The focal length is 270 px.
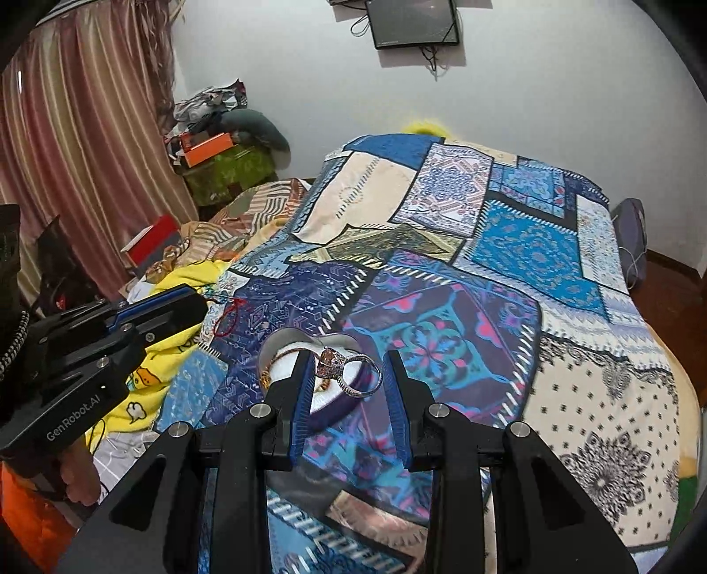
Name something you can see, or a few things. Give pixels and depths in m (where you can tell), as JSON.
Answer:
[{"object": "silver ring", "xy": [360, 375]}, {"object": "red cord", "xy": [230, 316]}, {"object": "heart-shaped jewelry box", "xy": [308, 343]}, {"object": "blue patchwork cover", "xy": [507, 247], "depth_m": 0.422}, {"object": "cluttered green stand", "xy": [225, 168], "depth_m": 1.327}, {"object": "wall screen", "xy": [413, 22]}]

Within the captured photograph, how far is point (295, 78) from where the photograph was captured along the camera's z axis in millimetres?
1187

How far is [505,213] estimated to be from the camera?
47.6 cm

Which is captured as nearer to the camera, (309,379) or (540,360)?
(309,379)

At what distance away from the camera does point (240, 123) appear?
1.267 meters

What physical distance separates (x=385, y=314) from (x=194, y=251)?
0.780 metres

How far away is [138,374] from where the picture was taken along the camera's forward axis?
375 mm

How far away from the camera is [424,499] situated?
0.161 meters

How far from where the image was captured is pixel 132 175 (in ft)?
4.061

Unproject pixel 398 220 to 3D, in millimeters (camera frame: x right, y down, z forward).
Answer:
(107, -141, 521)

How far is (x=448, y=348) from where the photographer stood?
0.235 m

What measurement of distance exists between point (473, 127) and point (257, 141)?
4.050 ft

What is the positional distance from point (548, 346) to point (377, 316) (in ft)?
0.602

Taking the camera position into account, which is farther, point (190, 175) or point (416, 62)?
point (190, 175)

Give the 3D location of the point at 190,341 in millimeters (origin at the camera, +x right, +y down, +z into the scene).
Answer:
(-286, 92, 444)

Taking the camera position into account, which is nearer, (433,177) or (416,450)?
(416,450)

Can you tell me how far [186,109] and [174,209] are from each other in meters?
0.676

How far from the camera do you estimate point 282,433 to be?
70mm
